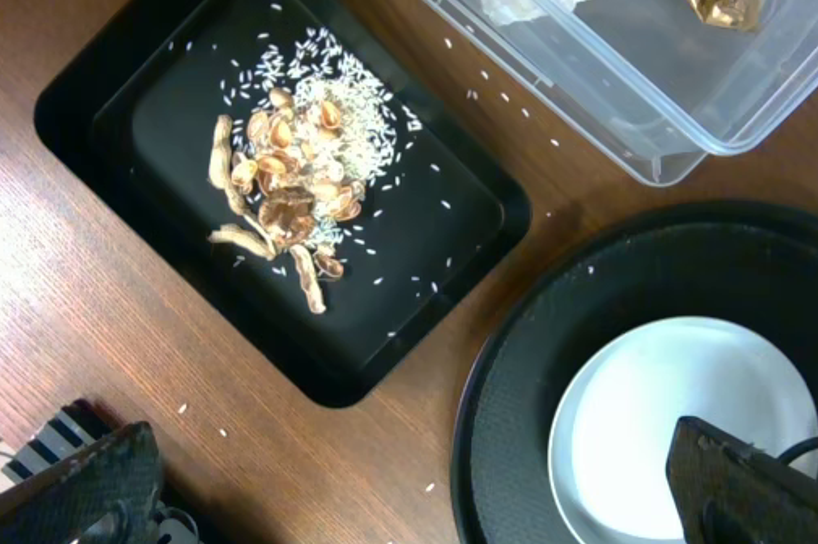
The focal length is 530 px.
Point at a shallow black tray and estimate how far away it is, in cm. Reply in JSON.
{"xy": [132, 106], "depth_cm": 35.5}
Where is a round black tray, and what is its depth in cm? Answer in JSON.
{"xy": [744, 263], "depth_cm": 36.8}
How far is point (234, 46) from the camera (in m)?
0.354
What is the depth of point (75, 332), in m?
0.363
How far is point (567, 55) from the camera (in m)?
0.352
